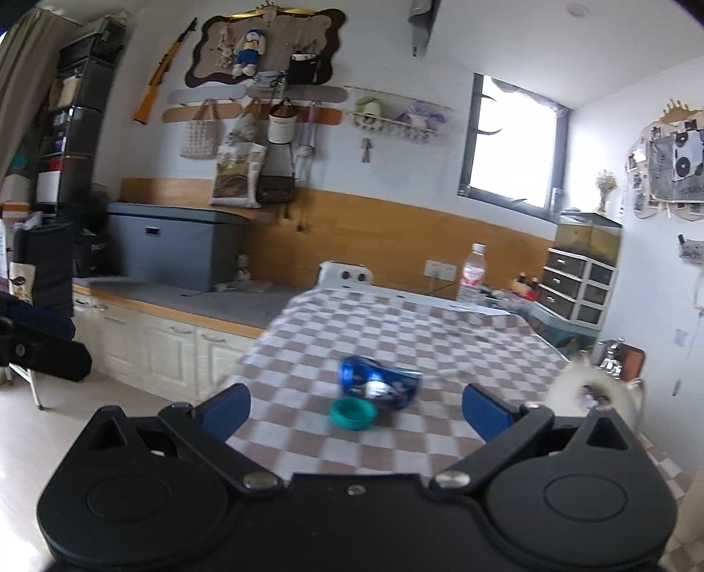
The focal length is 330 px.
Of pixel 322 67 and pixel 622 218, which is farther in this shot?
pixel 322 67

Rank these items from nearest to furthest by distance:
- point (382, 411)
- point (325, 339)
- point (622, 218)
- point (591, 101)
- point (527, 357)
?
1. point (382, 411)
2. point (325, 339)
3. point (527, 357)
4. point (622, 218)
5. point (591, 101)

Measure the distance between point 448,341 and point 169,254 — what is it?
1351mm

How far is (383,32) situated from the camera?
1394mm

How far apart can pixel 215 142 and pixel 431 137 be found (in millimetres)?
1215

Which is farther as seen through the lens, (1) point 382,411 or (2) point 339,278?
(2) point 339,278

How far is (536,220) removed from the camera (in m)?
1.65

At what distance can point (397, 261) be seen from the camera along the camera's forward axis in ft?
5.65

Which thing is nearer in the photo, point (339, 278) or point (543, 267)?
point (339, 278)

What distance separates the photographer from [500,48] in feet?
3.67

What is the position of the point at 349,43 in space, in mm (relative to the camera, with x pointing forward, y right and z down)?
(1425, -57, -1496)

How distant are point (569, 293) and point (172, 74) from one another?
260.2 centimetres

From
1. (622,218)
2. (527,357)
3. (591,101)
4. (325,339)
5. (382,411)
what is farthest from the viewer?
(591,101)

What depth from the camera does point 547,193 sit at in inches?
65.42

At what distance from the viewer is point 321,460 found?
11.81 inches

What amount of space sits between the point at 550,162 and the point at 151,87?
2616 mm

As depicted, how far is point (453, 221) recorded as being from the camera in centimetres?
166.1

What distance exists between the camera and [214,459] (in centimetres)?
6.1

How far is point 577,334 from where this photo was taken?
119.3cm

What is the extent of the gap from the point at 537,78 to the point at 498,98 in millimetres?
296

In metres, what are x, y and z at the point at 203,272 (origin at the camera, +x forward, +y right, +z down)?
(1.408, -0.728, -0.159)

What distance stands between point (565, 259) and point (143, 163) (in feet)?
8.09

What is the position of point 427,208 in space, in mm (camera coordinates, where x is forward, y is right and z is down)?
(1654, 360, -513)
